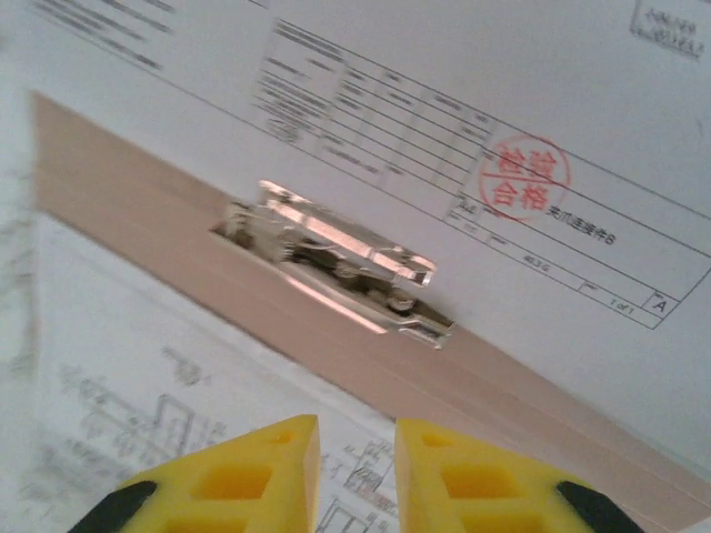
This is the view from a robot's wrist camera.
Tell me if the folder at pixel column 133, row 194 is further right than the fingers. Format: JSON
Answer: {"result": false}
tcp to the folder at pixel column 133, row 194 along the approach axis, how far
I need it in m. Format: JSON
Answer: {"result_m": 0.111}
